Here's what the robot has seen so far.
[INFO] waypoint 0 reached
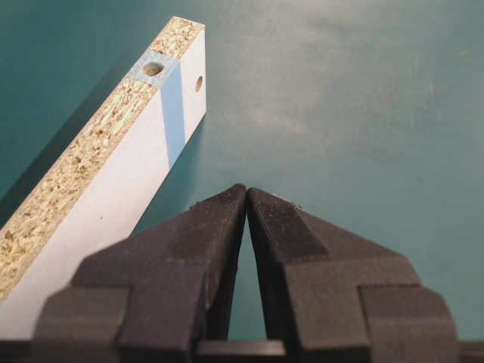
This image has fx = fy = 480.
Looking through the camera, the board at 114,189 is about 7 in away.
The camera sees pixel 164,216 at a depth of 8 in.
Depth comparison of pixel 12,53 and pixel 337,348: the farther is pixel 12,53.
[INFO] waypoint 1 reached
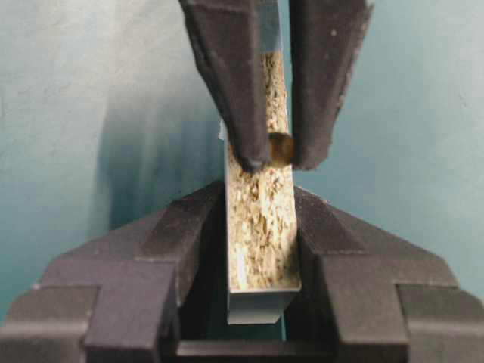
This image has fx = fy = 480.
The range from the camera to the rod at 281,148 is 5 in.
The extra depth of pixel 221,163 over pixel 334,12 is 3 in.
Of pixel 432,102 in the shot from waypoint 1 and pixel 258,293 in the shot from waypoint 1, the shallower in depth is pixel 258,293 in the shot from waypoint 1.
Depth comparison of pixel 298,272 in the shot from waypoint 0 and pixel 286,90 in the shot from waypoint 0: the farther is pixel 286,90 in the shot from waypoint 0.
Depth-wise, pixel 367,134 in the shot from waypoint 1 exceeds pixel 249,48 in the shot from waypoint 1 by 3 in.
